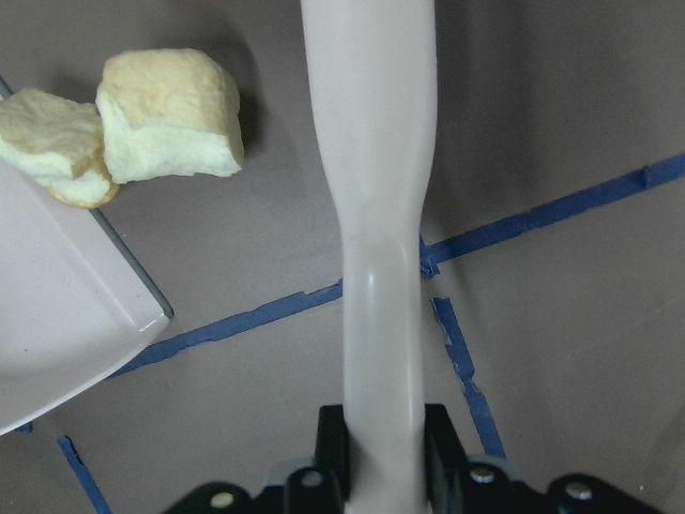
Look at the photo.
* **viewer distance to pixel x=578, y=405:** 258 mm
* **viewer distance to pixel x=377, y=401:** 139 mm
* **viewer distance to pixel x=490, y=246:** 242 mm
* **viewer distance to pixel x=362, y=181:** 142 mm
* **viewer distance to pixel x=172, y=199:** 255 mm
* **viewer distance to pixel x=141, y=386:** 285 mm
